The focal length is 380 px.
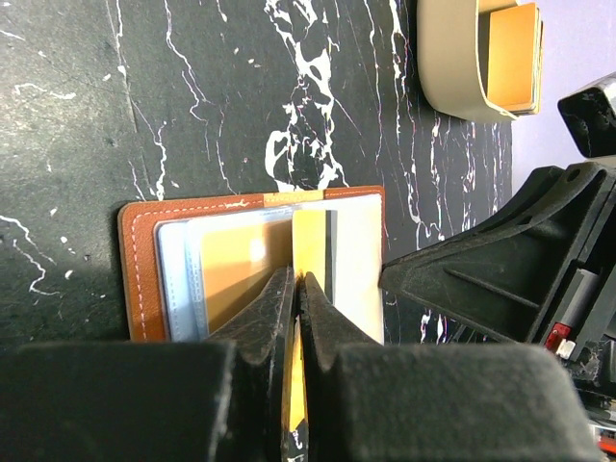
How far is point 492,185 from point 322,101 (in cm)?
37.9

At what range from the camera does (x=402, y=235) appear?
0.266 meters

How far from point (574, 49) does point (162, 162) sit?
63.3cm

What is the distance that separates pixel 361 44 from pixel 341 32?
21 mm

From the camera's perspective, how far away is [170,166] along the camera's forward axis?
0.397 ft

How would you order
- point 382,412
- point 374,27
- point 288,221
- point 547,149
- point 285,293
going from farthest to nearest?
point 547,149 → point 374,27 → point 288,221 → point 285,293 → point 382,412

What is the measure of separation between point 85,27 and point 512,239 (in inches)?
7.92

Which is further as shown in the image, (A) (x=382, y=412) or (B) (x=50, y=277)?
(B) (x=50, y=277)

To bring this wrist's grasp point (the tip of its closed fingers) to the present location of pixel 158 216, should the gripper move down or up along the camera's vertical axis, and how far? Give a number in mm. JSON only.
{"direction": "up", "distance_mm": 24}

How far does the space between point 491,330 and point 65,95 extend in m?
0.206

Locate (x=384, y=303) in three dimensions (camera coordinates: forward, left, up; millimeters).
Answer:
(248, -55, -46)

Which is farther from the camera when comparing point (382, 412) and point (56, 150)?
point (56, 150)

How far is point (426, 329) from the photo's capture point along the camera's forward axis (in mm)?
314

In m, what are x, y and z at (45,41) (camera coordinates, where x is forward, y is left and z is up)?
(0.092, 0.063, 0.047)

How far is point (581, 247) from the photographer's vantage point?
0.588 ft

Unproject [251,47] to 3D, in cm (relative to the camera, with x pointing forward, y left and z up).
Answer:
(14.6, 1.9, 7.2)

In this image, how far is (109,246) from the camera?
107mm

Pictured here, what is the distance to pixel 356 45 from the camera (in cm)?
20.6

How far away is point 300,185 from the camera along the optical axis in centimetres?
17.3

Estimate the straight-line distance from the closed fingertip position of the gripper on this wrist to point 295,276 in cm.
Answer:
0.2

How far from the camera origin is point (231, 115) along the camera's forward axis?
0.139 metres

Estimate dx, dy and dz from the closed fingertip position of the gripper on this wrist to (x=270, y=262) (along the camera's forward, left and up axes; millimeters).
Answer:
(3, 10, 7)

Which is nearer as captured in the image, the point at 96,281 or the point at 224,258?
the point at 96,281

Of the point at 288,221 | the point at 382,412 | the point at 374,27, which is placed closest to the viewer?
the point at 382,412

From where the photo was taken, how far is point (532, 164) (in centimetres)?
59.1

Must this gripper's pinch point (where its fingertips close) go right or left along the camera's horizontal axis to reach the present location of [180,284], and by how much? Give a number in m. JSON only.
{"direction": "left", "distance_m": 0.036}

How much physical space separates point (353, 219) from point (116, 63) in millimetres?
125
